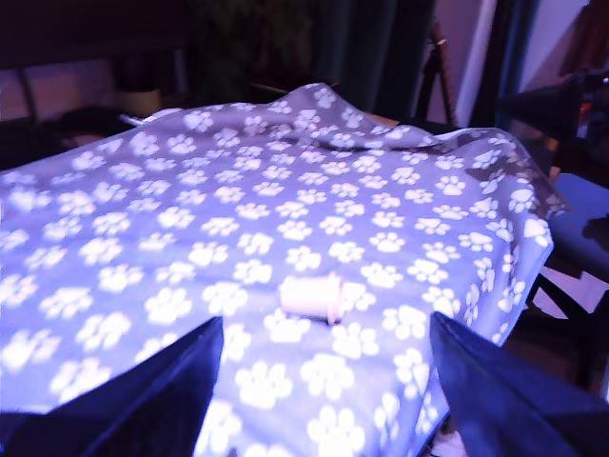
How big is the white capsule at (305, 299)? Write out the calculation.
Actual size ≈ 4.6 cm
Opposite edges: (281, 299), (342, 299)
Size in the image = 342 - 281 = 61 px
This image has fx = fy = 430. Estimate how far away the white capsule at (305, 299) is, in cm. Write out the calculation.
Depth = focal length * actual size / size in the image = 430 * 4.6 / 61 = 32.4 cm
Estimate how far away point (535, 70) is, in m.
1.618
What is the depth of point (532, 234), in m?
0.399
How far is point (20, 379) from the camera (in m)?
0.258
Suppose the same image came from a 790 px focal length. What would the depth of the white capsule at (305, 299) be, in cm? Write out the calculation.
Depth = focal length * actual size / size in the image = 790 * 4.6 / 61 = 59.6 cm
